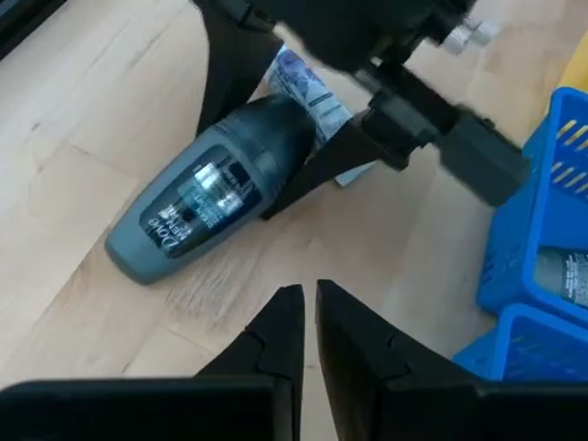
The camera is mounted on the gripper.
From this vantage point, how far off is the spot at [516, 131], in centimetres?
25.7
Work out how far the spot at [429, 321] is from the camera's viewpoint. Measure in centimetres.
20.1
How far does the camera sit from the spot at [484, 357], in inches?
6.0
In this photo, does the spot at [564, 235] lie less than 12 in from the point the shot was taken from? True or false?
True.
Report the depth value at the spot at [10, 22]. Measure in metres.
0.218
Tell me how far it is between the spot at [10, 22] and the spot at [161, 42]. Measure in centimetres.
8.5
